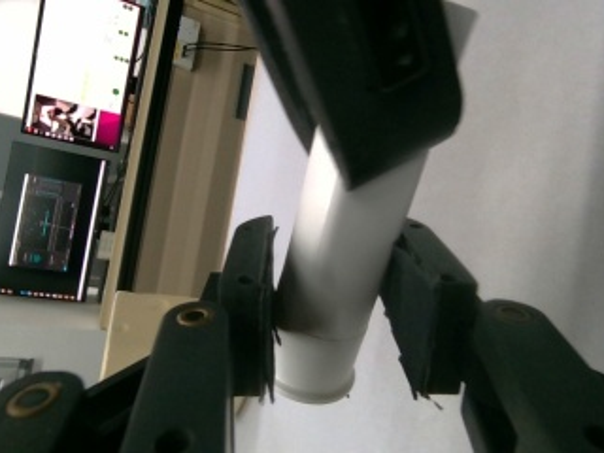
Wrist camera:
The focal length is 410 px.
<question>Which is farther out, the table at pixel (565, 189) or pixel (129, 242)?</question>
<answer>pixel (129, 242)</answer>
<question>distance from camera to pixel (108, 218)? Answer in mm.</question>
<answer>1694 millimetres</answer>
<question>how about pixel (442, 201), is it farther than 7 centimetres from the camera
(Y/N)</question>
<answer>Y</answer>
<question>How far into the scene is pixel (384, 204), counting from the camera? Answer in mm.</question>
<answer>88 millimetres</answer>
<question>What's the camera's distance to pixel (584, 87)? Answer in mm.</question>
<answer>124 millimetres</answer>
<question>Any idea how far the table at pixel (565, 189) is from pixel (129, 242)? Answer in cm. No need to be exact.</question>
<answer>108 centimetres</answer>
